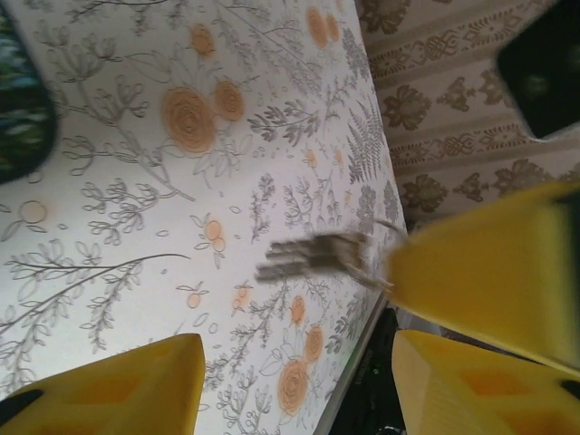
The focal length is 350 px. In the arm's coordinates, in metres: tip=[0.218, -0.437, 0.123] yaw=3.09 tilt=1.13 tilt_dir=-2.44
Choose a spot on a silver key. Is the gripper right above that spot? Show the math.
Silver key: at (333, 253)
Where the gripper would land: (93, 330)
Error right in the image: about -0.001 m
Error up in the image: about 0.024 m
Image right, in the arm's axes = (cos(yaw), sin(yaw)) = (cos(3.09), sin(3.09)) = (-0.999, 0.052)
Image up, in the arm's axes = (-sin(yaw), cos(yaw)) = (-0.052, -0.999)
Move = error right * image right + error up * image up = -0.001 * (-0.999, 0.052) + 0.024 * (-0.052, -0.999) = (0.000, -0.024) m
Target = tip + move = (0.218, -0.437) + (0.000, -0.024) = (0.218, -0.461) m
Length of the move = sqrt(0.000^2 + (-0.024)^2) = 0.024 m
Lined up (within 0.02 m)? 0.024 >= 0.02, so no
